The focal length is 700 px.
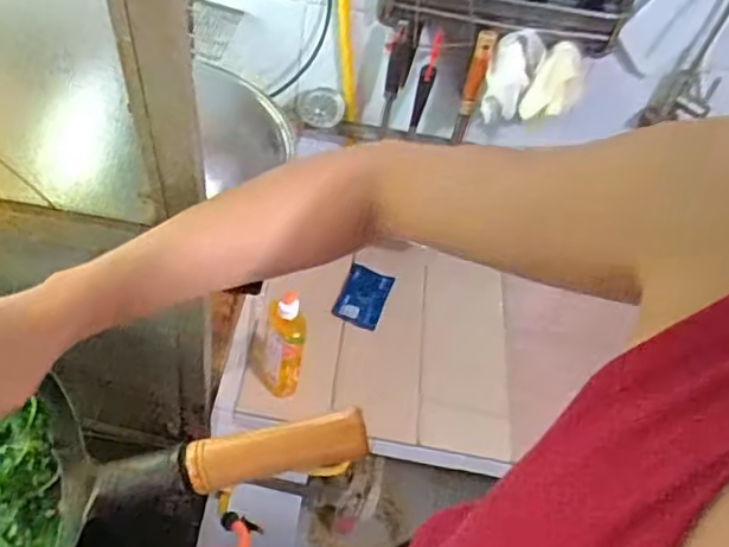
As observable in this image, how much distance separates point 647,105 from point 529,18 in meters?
0.244

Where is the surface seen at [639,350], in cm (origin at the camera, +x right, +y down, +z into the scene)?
(10.0, 2.9, 26.5)

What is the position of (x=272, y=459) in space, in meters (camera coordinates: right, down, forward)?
(-0.064, 0.128, 0.470)

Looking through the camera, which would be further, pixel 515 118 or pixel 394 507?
pixel 394 507

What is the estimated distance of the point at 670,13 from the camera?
3.342 ft

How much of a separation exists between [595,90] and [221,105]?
1.837ft

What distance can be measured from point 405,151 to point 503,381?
80.0cm

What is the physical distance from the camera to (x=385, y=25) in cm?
105.6

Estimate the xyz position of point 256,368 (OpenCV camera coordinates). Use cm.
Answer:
(-18.6, 16.4, 118.1)

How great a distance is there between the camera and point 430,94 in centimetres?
112.8

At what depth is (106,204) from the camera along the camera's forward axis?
0.532m

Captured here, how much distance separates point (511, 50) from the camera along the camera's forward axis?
104.2 centimetres

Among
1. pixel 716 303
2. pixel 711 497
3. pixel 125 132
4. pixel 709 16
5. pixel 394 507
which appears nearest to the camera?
pixel 711 497

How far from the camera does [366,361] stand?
125.0 centimetres

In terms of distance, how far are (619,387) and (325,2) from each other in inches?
36.46

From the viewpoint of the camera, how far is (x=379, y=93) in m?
1.117

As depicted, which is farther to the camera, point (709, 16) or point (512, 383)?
point (512, 383)

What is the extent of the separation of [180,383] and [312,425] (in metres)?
0.258

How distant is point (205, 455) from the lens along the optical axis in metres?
0.471

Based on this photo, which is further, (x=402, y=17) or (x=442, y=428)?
(x=442, y=428)

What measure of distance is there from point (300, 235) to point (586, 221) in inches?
6.28

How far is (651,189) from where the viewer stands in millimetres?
292

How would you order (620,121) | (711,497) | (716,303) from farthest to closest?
(620,121) → (716,303) → (711,497)
